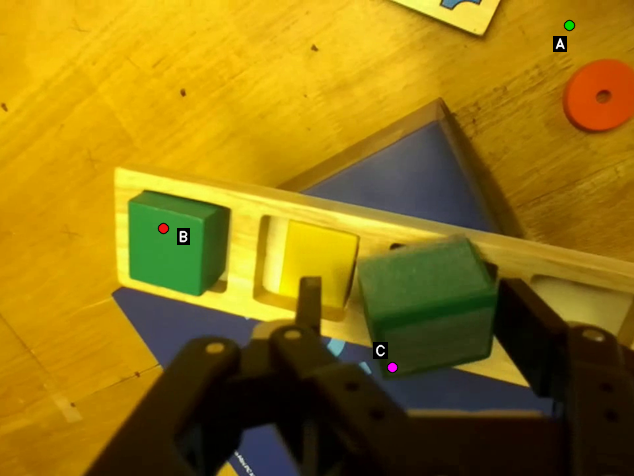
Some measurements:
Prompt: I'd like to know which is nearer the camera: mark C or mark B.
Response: mark C

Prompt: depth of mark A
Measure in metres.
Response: approximately 0.255 m

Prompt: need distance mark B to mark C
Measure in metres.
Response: approximately 0.098 m

